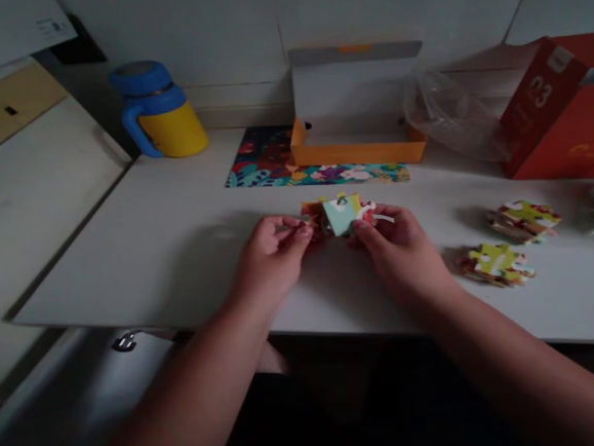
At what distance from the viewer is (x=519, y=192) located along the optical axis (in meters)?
0.46

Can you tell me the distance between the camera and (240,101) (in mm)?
619

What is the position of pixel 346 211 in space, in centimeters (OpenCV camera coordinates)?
(5.9, -1.9, 37.5)

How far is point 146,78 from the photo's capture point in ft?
1.55

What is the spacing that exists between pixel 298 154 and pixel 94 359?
0.53 metres

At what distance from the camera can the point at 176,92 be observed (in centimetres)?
50.8

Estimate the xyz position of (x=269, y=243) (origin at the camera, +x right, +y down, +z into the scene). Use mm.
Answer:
(-31, 30, 378)

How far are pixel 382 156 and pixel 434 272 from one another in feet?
0.98

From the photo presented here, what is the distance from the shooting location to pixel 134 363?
2.009ft

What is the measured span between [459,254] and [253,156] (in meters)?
0.41

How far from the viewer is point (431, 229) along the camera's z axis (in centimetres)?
43.6

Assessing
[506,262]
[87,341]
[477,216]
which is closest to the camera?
[506,262]

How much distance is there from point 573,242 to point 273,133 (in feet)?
1.77

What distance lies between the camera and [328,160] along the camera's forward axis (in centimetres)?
54.7

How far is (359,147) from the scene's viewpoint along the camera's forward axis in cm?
52.8

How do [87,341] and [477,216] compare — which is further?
[87,341]

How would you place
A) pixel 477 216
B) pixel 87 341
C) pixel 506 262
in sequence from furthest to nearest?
pixel 87 341
pixel 477 216
pixel 506 262

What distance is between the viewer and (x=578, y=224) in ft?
1.39

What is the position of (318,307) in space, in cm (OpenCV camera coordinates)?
(2.6, 12.9, 39.4)

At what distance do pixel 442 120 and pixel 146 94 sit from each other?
0.46m

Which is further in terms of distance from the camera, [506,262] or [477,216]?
[477,216]

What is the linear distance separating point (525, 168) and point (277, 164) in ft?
1.30

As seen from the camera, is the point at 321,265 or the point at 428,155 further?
the point at 428,155
